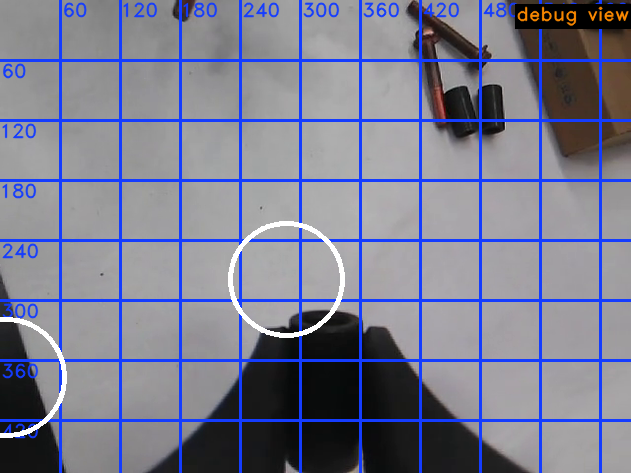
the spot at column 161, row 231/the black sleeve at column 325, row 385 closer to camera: black sleeve at column 325, row 385
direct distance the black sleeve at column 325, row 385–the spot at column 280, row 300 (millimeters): 199
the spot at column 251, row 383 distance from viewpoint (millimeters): 90
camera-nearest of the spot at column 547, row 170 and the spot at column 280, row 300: spot at column 280, row 300
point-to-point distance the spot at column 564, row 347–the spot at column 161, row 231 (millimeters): 295
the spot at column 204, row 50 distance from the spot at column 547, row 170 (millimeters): 273
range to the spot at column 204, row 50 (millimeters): 322
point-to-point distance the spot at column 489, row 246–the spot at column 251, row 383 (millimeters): 299
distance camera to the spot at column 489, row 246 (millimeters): 356
